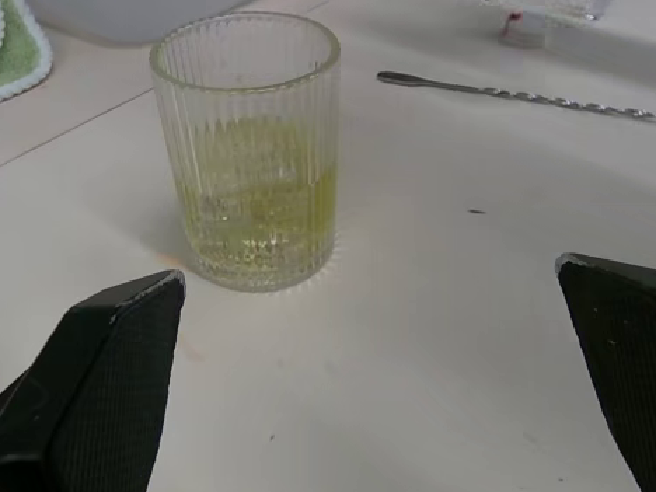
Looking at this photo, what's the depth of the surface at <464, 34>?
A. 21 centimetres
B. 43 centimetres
B. 43 centimetres

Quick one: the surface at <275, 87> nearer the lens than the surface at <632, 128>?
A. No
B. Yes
B. Yes

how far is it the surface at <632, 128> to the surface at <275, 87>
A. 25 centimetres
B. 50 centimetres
A. 25 centimetres

